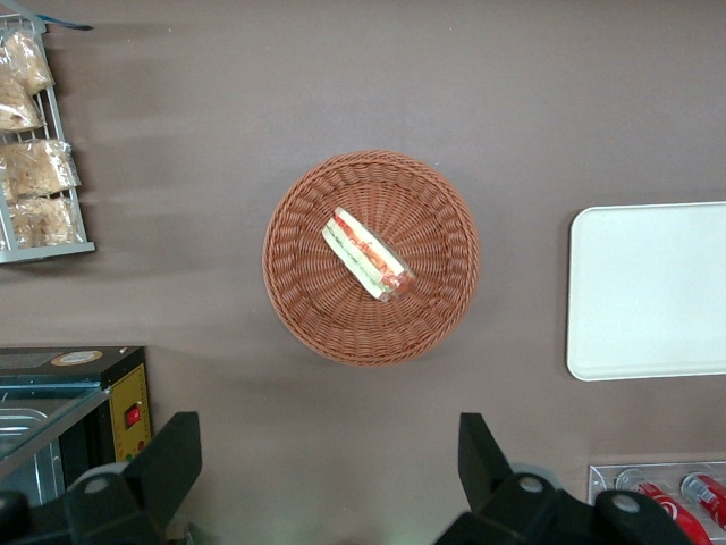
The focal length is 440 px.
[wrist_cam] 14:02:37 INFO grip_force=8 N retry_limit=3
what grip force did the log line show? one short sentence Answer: the log shows a grip force of 8 N.
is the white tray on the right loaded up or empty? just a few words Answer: it's empty
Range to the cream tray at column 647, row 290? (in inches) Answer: Around 25 inches
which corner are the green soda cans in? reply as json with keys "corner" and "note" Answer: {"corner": "bottom right", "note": "the cans are red, not green"}
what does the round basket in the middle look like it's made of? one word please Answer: wicker
